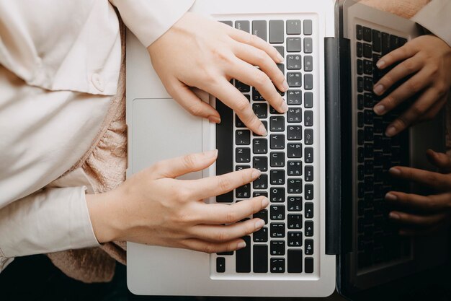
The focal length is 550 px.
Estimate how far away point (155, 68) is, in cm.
58.5
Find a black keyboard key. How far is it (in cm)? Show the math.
Position in the image: (243, 257)
Edges: (241, 272), (247, 236)
Apparent span = √((247 − 241)² + (272 − 236)²) = 36 px
Real span ≈ 3.9 cm
Distance from the camera = focal length × real span / apparent span = 550 × 3.9 / 36 = 59.6 cm
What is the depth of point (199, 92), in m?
0.588
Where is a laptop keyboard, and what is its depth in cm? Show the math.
Position in the image: (277, 158)
Edges: (273, 275), (284, 19)
Apparent span = √((284 − 273)² + (275 − 19)²) = 256 px
Real span ≈ 27.1 cm
Distance from the camera = focal length × real span / apparent span = 550 × 27.1 / 256 = 58.2 cm
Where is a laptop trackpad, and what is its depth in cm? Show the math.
Position in the image: (163, 133)
Edges: (132, 124), (202, 144)
Apparent span = √((202 − 132)² + (144 − 124)²) = 73 px
Real span ≈ 7.8 cm
Distance from the camera = focal length × real span / apparent span = 550 × 7.8 / 73 = 58.8 cm
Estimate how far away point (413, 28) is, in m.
0.527
